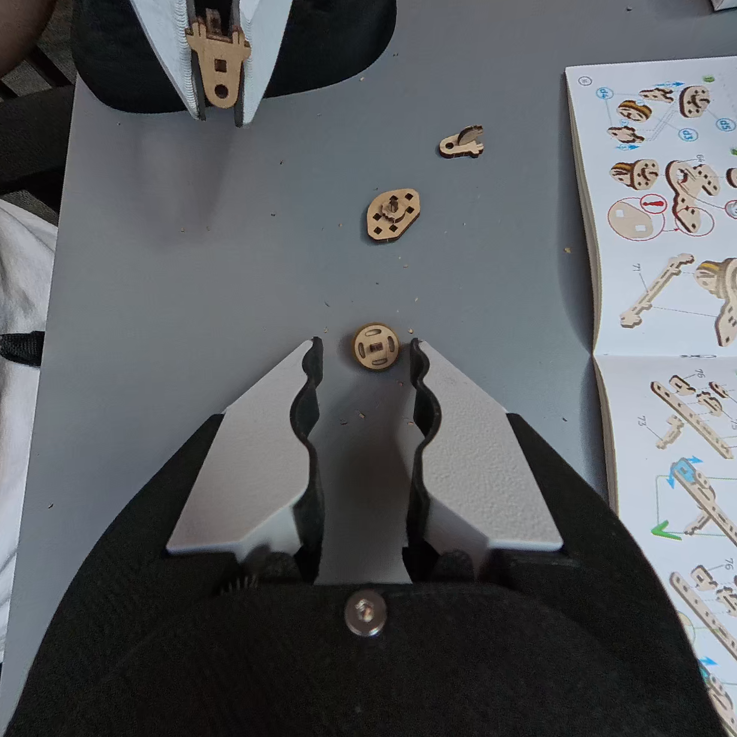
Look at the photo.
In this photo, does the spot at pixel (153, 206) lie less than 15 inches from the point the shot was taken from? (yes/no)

yes

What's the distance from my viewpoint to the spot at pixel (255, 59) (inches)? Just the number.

4.3

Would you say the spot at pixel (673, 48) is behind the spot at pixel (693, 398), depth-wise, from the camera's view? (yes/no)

yes

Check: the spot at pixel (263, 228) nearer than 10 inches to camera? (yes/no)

yes

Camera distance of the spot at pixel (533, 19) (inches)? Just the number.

7.4

